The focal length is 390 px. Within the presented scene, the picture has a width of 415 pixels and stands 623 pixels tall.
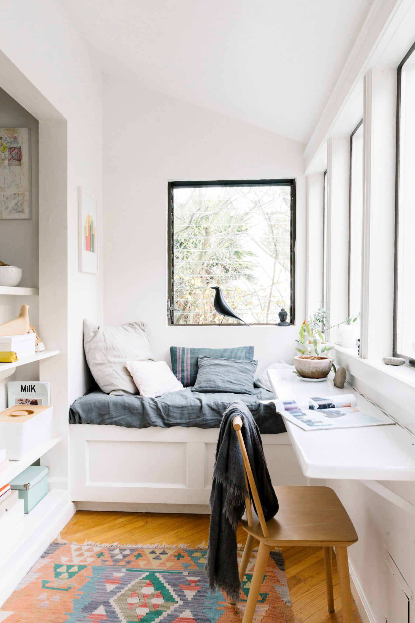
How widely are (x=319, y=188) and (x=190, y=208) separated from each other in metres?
1.00

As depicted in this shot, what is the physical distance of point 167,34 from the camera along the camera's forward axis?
218cm

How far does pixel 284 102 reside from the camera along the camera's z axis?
243 cm

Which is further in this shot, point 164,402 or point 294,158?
point 294,158

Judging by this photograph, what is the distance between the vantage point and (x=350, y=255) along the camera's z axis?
7.60 feet

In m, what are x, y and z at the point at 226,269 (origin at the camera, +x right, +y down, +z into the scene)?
(0.15, -0.34, 3.07)

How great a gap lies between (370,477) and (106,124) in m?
2.94

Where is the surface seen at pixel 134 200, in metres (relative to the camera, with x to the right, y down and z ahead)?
(-0.56, -0.86, 2.98)

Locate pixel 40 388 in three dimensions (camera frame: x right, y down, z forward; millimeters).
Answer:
(-957, 441, 2209)

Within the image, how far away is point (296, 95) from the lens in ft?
7.54

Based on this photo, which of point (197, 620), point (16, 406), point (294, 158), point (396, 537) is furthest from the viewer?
point (294, 158)

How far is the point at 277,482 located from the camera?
2.23 m

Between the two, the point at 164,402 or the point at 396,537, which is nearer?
the point at 396,537

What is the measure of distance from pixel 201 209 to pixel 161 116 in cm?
75

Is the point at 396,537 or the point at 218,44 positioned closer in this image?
the point at 396,537

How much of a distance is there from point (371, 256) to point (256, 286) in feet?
4.85

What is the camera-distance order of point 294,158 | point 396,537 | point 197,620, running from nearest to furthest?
point 396,537
point 197,620
point 294,158

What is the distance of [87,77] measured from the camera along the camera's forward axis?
2592 mm

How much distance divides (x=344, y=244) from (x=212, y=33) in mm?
1372

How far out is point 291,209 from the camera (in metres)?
3.05

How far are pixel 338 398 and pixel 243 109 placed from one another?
7.01 ft

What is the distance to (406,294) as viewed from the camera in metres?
1.58

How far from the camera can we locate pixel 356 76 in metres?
1.70
